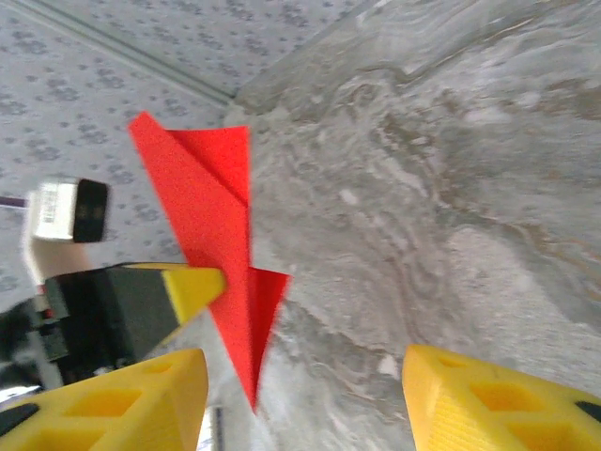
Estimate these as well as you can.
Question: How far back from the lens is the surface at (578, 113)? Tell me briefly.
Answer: Looks like 24.0 centimeters.

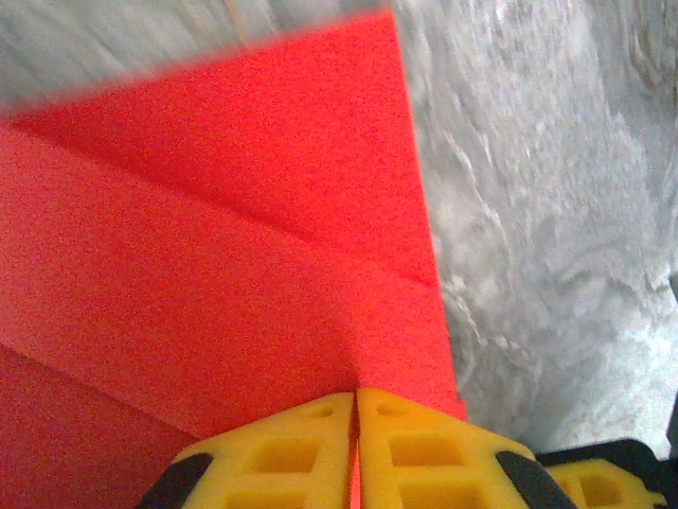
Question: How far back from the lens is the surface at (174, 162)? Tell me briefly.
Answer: Looks like 5.9 centimeters.

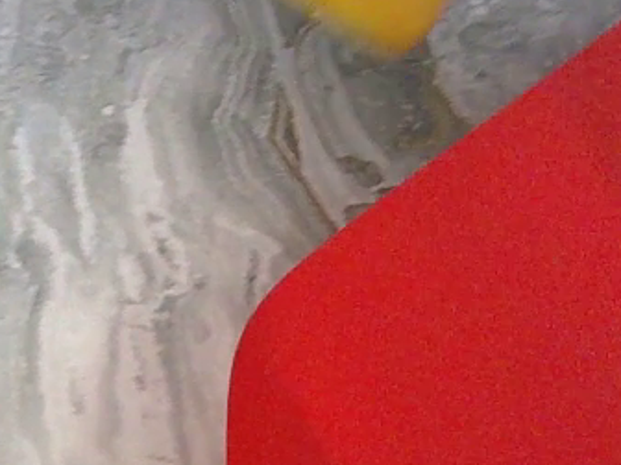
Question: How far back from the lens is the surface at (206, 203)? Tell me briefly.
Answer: Looks like 15.1 centimeters.

